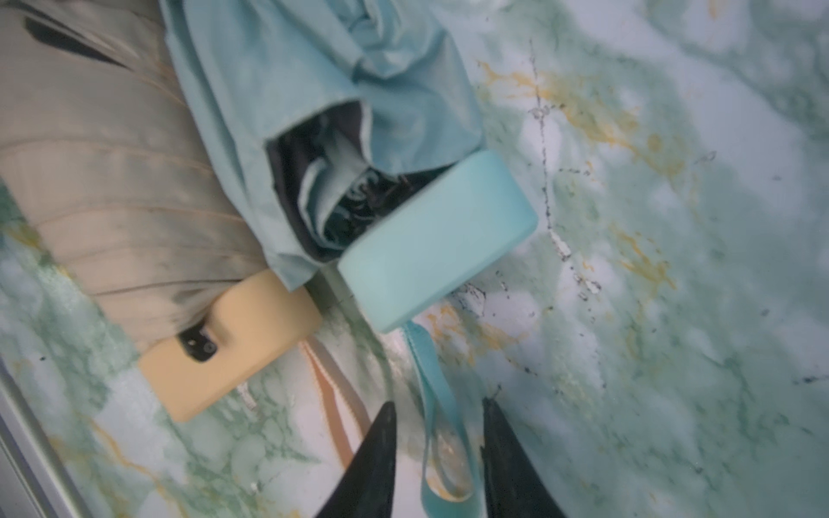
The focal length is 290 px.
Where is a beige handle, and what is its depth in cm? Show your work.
Position in the image: (229, 340)
Edge pixels: (209, 311), (252, 374)
Span in pixels = √((252 − 209)² + (374 − 311)²) = 76 px
Actual span ≈ 2.1 cm
Depth = focal length × actual span ÷ span in pixels = 290 × 2.1 ÷ 76 = 8.0 cm
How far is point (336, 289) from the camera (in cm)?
11.1
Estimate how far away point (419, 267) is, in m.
0.07
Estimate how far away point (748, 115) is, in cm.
9.2
